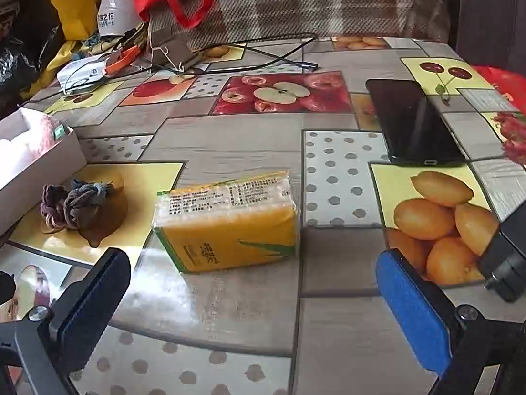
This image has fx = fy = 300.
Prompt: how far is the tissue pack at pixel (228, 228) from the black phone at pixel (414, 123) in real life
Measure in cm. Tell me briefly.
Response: Straight-line distance, the black phone at pixel (414, 123) to the tissue pack at pixel (228, 228): 22.4 cm.

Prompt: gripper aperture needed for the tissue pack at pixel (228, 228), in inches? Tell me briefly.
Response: The width of the tissue pack at pixel (228, 228) is 2.8 in.

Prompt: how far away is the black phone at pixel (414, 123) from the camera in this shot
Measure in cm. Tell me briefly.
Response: From the lens, the black phone at pixel (414, 123) is about 26.2 cm away.

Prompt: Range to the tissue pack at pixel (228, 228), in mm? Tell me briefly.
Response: In camera coordinates, the tissue pack at pixel (228, 228) has a depth of 139 mm.

